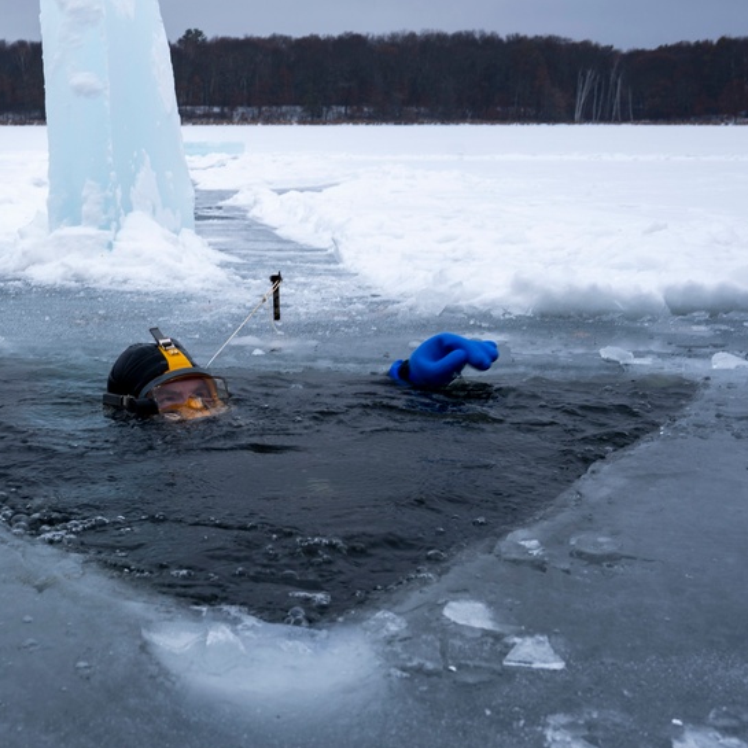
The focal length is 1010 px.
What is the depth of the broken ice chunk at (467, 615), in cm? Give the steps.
Edges: (441, 611), (497, 624)
Real size ≈ 16.4 cm
Size in the image = √((497 - 441)² + (624 - 611)²) = 57 px
Distance from the camera = focal length × real size / size in the image = 1010 × 16.4 / 57 = 290.6 cm
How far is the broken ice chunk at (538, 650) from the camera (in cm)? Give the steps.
Edges: (502, 660), (566, 664)
Real size ≈ 16.8 cm
Size in the image = √((566 - 502)² + (664 - 660)²) = 64 px
Distance from the camera = focal length × real size / size in the image = 1010 × 16.8 / 64 = 265.1 cm
